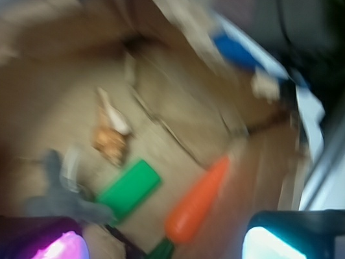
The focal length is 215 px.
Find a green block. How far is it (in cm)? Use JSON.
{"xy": [129, 189], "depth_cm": 19.2}
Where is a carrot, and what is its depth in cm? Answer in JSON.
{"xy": [198, 200], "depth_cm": 19.9}
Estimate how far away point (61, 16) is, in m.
0.151
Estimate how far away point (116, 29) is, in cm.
17.3
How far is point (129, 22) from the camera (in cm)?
16.7
